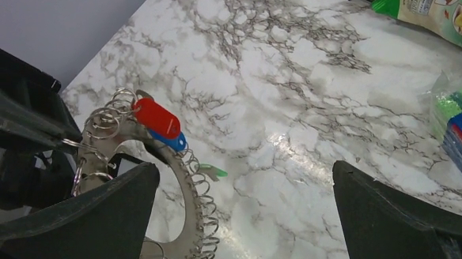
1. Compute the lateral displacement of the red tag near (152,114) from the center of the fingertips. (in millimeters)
left by 70 millimeters
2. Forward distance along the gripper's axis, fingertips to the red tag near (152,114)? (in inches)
about 3.0 inches
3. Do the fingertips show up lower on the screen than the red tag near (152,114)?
yes
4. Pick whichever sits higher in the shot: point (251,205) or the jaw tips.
the jaw tips
